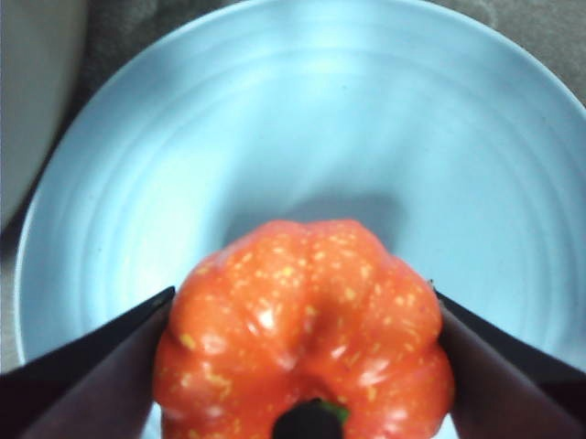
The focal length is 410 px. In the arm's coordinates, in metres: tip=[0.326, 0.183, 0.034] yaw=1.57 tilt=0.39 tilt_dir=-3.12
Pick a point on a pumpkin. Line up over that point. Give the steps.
Pumpkin: pixel (302, 312)
Where the gripper would land: (300, 297)
Error right in the picture: about 0.001 m
Error up in the picture: about 0.005 m, ignoring height (the point only appears below the landing spot because of the viewpoint)
Picture right, in the arm's axes = (cos(yaw), sin(yaw)) = (cos(1.57), sin(1.57)) = (0.001, 1.000)
Picture up, in the arm's axes = (-sin(yaw), cos(yaw)) = (-1.000, 0.001)
Move = error right * picture right + error up * picture up = 0.001 * (0.001, 1.000) + 0.005 * (-1.000, 0.001) = (-0.005, 0.001) m
Target = tip + move = (0.326, 0.183) + (-0.005, 0.001) = (0.321, 0.184) m
Length of the move = sqrt((-0.005)^2 + 0.001^2) = 0.005 m
Lined up before the move (within 0.02 m)? 0.005 < 0.02, so yes
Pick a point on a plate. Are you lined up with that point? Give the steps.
Plate: pixel (302, 120)
Where the gripper would land: (300, 297)
Error right in the picture: about 0.000 m
Error up in the picture: about 0.063 m
Picture right, in the arm's axes = (cos(yaw), sin(yaw)) = (cos(1.57), sin(1.57)) = (0.001, 1.000)
Picture up, in the arm's axes = (-sin(yaw), cos(yaw)) = (-1.000, 0.001)
Move = error right * picture right + error up * picture up = 0.000 * (0.001, 1.000) + 0.063 * (-1.000, 0.001) = (-0.063, 0.000) m
Target = tip + move = (0.326, 0.183) + (-0.063, 0.000) = (0.263, 0.183) m
Length of the move = sqrt((-0.063)^2 + 0.000^2) = 0.063 m
Lined up (within 0.02 m)? 0.063 >= 0.02, so no
